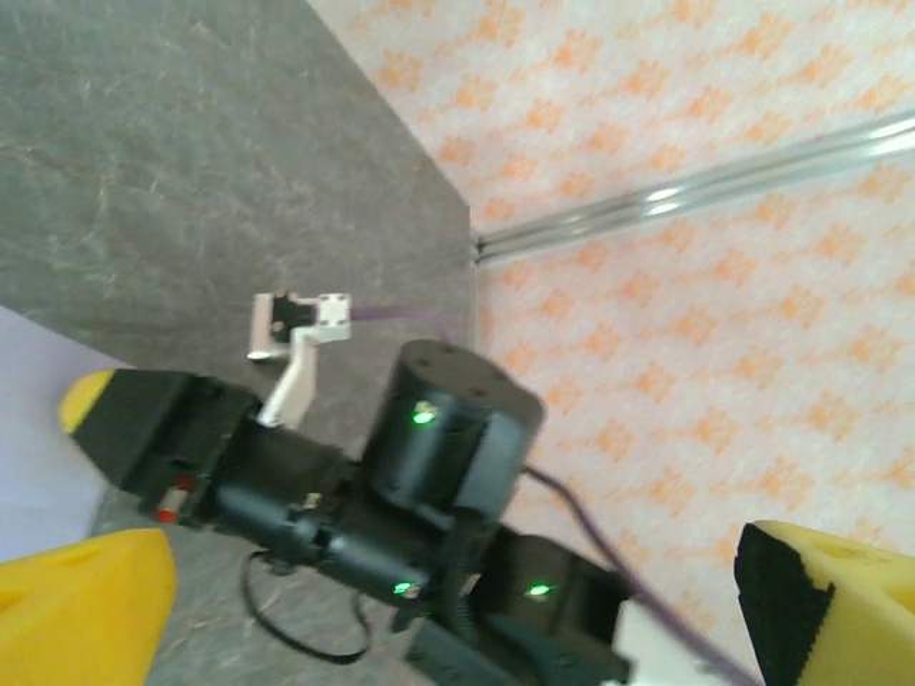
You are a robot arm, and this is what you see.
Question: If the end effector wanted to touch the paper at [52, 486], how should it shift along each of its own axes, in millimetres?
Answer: Left by 201 millimeters / down by 111 millimeters / forward by 145 millimeters

